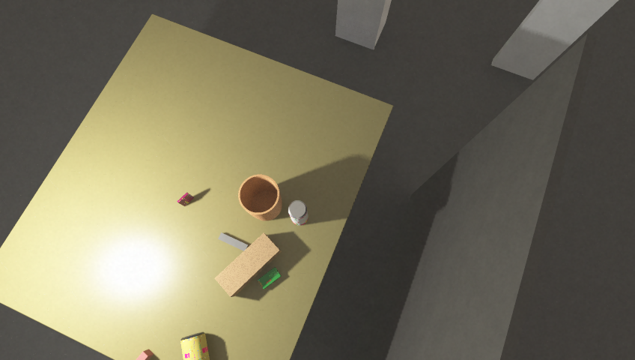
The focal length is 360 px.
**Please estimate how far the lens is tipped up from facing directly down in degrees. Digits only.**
15

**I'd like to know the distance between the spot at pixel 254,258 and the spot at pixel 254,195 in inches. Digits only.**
8

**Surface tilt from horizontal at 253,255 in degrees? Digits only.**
0

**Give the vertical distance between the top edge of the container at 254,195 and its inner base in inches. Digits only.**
6

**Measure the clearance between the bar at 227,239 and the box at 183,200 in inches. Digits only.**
6

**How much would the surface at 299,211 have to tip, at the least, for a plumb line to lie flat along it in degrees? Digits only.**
90

